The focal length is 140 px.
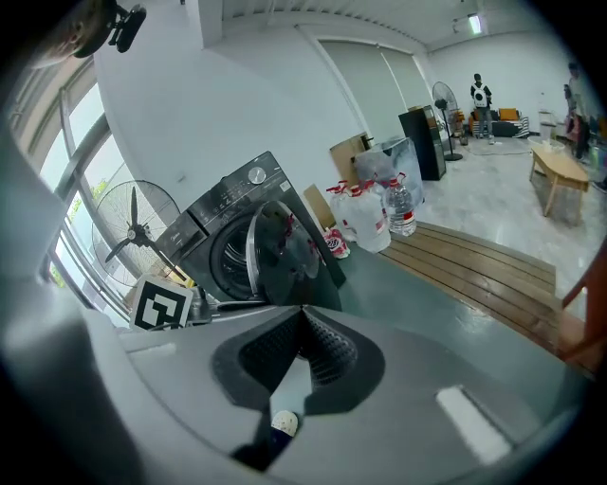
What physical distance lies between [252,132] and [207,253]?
1.154 meters

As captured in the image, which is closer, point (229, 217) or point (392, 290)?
point (229, 217)

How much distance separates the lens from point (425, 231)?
101.5 cm

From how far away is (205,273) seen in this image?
53.4 centimetres

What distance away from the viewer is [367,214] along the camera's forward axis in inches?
36.38

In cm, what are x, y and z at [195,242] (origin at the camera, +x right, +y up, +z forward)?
(-42.1, -1.8, 47.9)

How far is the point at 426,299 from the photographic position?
1.893 ft

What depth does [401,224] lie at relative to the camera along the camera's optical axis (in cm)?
106.6

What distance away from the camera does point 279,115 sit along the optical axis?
1.097 metres

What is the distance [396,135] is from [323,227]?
84.43 inches

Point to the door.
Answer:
(284, 256)

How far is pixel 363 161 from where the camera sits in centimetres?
136.2

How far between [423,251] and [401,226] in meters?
0.296

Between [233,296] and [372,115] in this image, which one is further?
[372,115]

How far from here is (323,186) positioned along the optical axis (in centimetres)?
148.7

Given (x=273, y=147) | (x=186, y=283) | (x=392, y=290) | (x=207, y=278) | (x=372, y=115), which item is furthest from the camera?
(x=372, y=115)

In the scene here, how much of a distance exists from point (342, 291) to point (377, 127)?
7.598ft

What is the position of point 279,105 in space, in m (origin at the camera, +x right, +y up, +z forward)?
(-0.240, 1.266, 1.063)
